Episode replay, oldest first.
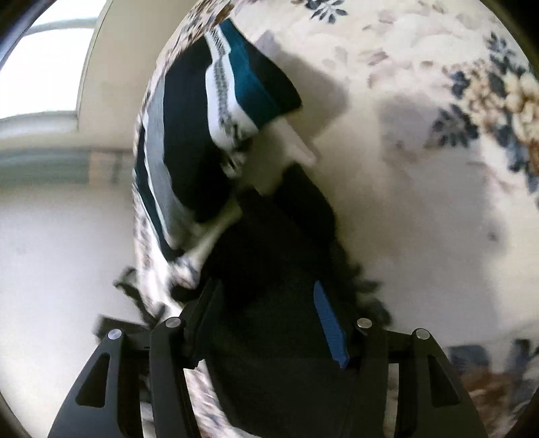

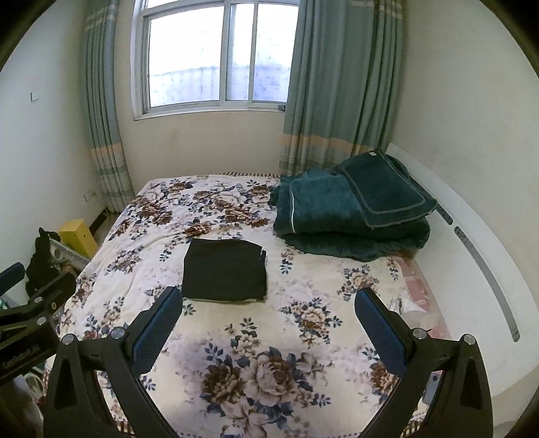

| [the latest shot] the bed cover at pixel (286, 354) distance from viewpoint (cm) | 70.0 |
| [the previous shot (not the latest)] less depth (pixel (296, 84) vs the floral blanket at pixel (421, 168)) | floral blanket at pixel (421, 168) |
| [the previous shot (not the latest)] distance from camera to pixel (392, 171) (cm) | 11.7 |
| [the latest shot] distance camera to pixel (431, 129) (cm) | 88.5 |
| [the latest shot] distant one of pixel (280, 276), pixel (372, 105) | pixel (372, 105) |
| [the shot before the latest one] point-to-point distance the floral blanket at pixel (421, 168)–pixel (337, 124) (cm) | 7.1 |
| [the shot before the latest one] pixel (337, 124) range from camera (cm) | 13.9 |
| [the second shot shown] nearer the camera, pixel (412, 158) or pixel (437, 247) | pixel (437, 247) |
